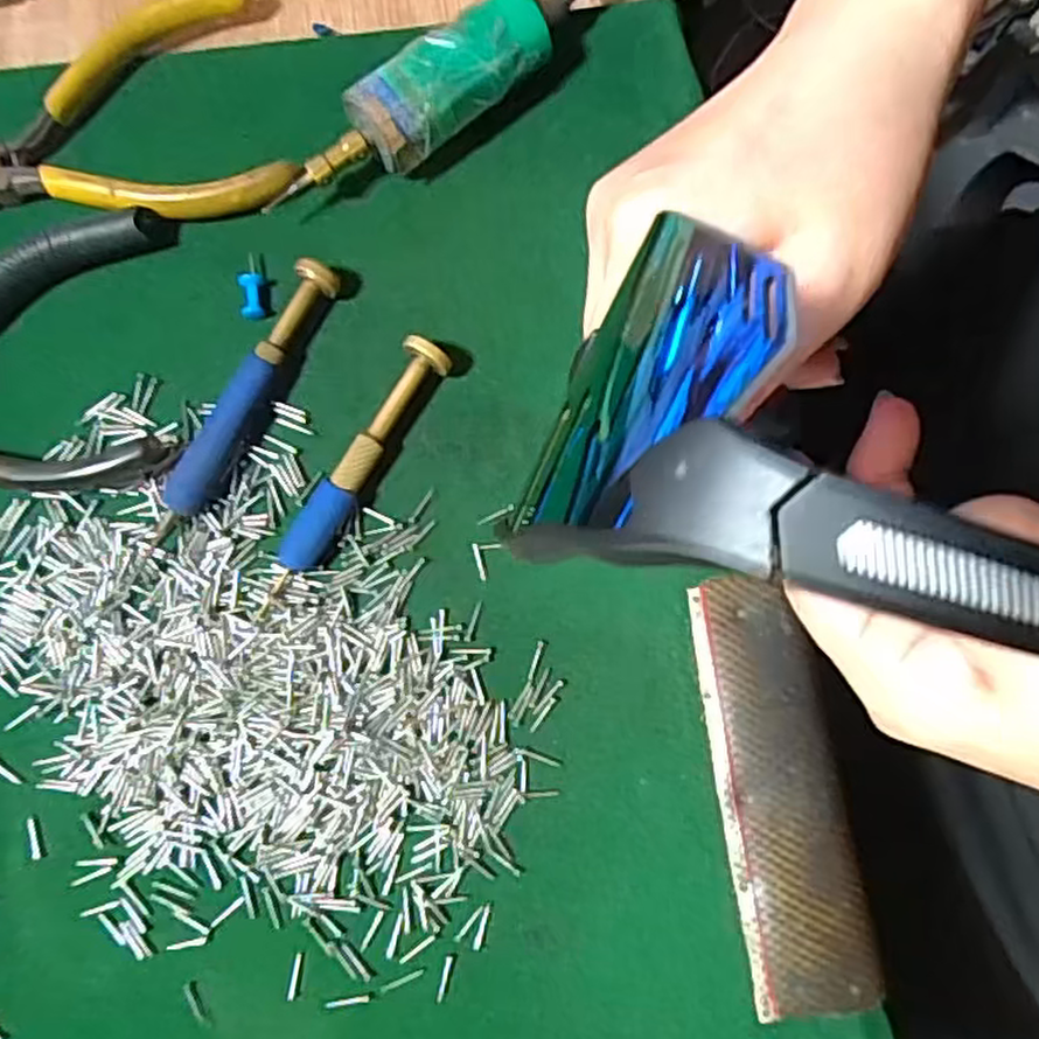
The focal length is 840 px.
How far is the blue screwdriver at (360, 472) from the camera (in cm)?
25.3
